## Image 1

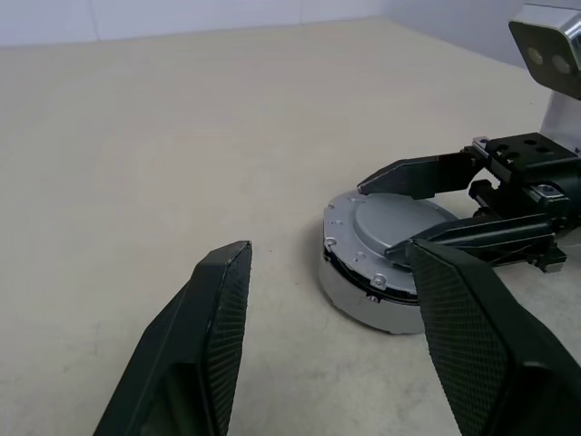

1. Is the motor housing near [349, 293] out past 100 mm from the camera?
yes
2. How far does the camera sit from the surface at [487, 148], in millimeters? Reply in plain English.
Somewhere near 192 mm.
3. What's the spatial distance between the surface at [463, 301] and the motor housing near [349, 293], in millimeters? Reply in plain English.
It's about 106 mm.
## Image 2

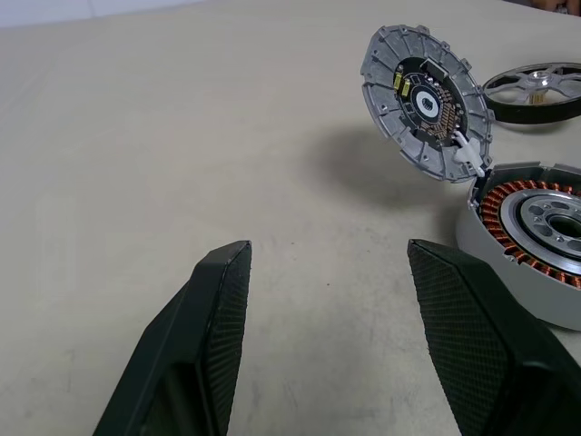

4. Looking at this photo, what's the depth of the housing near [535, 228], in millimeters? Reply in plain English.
158 mm, roughly.
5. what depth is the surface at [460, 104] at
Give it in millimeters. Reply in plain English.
Roughly 193 mm from the viewpoint.
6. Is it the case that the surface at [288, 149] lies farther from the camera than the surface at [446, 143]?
yes
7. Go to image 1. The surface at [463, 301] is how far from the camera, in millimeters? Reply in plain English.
72 mm from the camera.
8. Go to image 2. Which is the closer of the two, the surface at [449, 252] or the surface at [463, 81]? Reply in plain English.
the surface at [449, 252]
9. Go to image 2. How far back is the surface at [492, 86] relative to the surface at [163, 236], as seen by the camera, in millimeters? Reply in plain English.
Around 103 mm, I think.
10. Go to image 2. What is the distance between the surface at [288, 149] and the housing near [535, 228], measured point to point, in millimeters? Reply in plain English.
My estimate is 150 mm.
